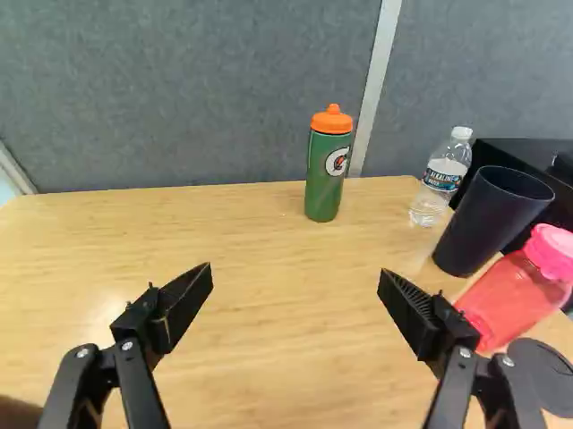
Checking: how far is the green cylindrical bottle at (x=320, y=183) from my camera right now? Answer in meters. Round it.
Its depth is about 0.40 meters.
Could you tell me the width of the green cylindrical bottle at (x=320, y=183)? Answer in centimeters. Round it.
Looks like 7 centimeters.
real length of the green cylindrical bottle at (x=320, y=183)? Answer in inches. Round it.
That's around 9 inches.
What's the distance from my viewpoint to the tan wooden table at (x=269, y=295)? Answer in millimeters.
It's about 330 millimeters away.
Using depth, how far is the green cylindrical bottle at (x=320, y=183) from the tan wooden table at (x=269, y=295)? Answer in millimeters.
About 219 millimeters.
